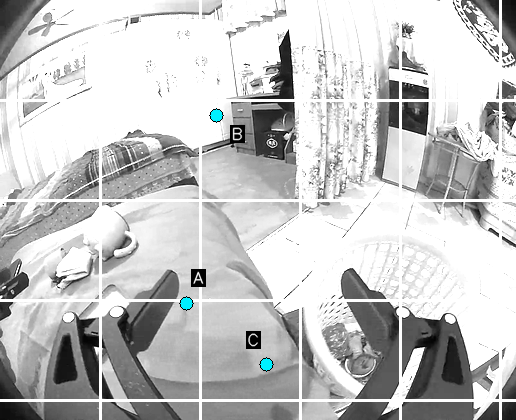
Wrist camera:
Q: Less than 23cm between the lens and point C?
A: yes
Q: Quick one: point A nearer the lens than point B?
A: yes
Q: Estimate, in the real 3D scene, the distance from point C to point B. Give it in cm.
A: 305.7cm
